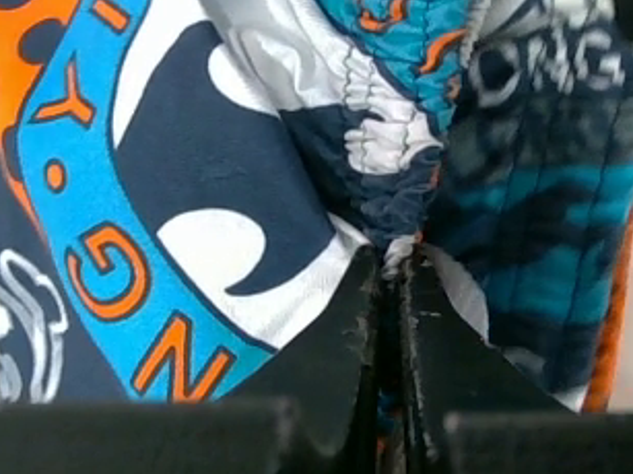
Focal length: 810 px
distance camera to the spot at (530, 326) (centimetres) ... 14.2
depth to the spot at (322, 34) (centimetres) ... 13.9
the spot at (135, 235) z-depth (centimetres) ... 15.6
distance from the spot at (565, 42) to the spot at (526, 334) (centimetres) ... 5.2
